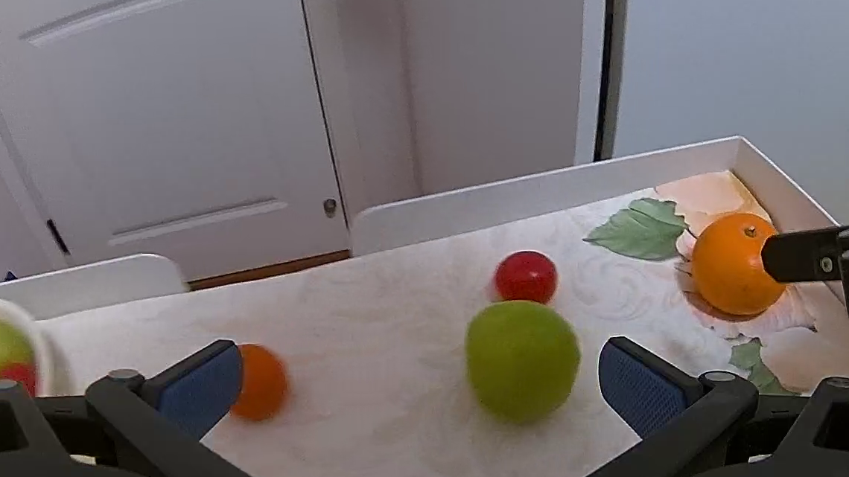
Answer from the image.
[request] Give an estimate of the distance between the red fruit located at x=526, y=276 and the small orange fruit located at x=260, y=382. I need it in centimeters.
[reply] 14.2
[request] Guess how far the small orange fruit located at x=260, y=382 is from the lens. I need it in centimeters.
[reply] 24.1
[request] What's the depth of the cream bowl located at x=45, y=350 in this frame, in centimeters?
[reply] 24.5
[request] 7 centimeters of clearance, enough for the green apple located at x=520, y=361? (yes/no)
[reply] Yes.
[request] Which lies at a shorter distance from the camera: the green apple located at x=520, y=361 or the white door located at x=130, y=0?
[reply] green apple
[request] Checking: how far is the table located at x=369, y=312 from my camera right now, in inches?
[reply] 11.8
